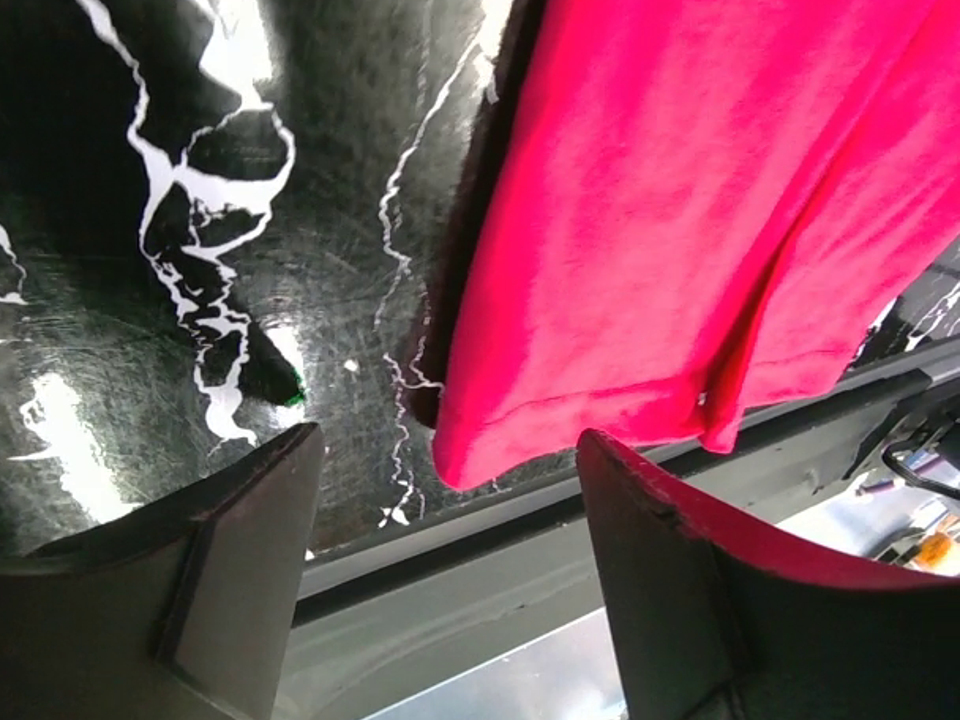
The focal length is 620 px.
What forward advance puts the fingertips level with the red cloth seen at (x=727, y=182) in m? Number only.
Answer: 0.056
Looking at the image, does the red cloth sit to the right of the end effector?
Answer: yes
